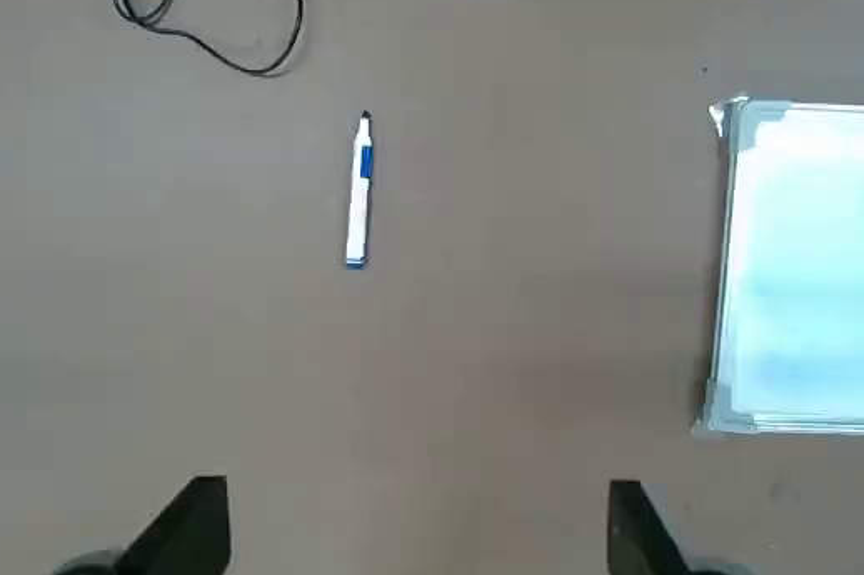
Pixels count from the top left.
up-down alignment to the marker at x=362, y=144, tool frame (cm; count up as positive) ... 12
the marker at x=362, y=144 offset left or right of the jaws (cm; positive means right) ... -8
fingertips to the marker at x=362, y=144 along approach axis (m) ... 0.42
